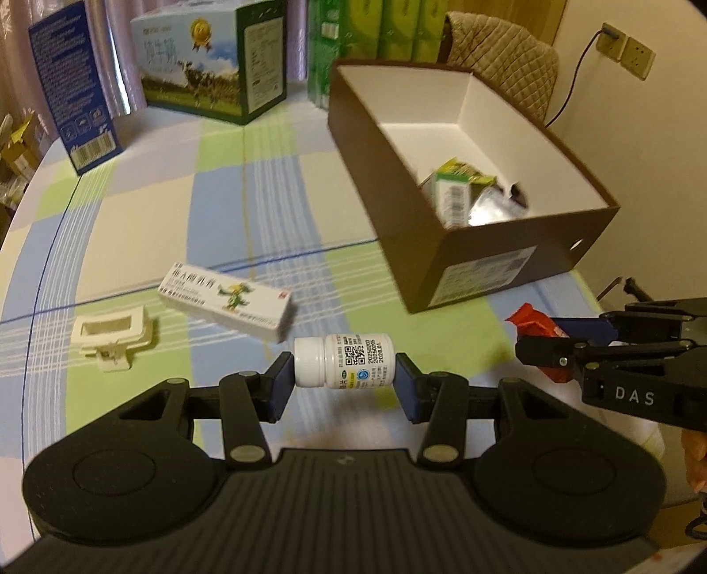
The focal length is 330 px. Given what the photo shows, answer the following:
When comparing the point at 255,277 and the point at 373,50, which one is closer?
the point at 255,277

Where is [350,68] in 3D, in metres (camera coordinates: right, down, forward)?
(0.006, -0.305, 0.401)

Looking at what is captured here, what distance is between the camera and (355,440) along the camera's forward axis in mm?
238

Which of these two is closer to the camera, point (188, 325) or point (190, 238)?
point (188, 325)

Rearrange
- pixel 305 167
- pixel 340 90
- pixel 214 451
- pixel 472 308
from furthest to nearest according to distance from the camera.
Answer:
pixel 305 167 → pixel 340 90 → pixel 472 308 → pixel 214 451

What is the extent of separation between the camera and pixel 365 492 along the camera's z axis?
1.98 inches

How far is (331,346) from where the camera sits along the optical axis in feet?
0.479

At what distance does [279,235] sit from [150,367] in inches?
7.54

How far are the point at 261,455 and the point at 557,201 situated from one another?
1.443 feet

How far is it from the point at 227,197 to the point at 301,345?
296 millimetres

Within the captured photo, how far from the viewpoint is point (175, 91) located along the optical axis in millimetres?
462

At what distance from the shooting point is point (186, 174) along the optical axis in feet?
1.310

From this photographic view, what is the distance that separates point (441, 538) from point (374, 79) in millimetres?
517

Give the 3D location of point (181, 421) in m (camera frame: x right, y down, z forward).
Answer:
(-0.043, 0.036, 0.073)

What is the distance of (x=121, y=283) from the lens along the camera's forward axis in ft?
0.978

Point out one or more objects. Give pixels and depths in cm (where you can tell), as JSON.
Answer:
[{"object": "white medicine carton", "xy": [225, 300], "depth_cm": 27.3}, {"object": "cream plastic clip", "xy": [112, 331], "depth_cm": 24.7}, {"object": "blue box", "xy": [71, 84]}, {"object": "white pill bottle", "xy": [343, 360], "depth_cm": 14.3}, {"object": "red candy packet", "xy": [533, 324], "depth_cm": 18.2}, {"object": "milk carton case", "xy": [212, 58], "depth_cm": 38.2}]

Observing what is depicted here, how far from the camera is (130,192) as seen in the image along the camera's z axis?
375 millimetres

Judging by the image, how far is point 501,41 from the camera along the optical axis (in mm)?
559
